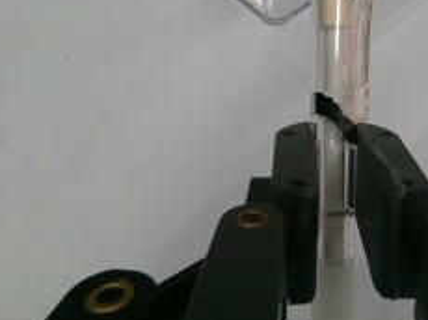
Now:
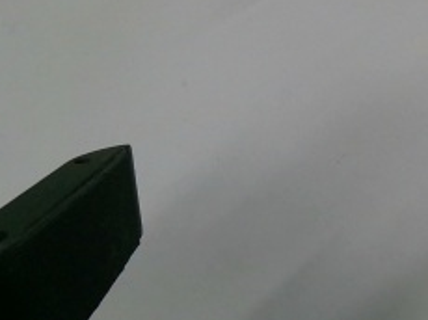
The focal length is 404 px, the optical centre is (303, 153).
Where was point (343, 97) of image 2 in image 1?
hidden
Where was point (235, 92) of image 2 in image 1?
hidden
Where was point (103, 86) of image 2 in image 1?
[117, 218]
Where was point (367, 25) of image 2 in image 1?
[409, 143]
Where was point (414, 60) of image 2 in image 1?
out of view
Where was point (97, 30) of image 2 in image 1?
[105, 141]
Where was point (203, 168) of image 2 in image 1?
out of view
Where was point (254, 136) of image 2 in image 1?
hidden
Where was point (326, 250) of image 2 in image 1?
out of view
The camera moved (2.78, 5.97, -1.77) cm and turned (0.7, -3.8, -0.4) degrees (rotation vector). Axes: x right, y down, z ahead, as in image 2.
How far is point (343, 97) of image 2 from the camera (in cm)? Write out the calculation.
In image 1: hidden, so can't triangulate
Depth by eye ≈ 17.3 cm
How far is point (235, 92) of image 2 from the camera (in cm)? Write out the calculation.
In image 1: hidden, so can't triangulate
Depth by eye ≈ 18.0 cm
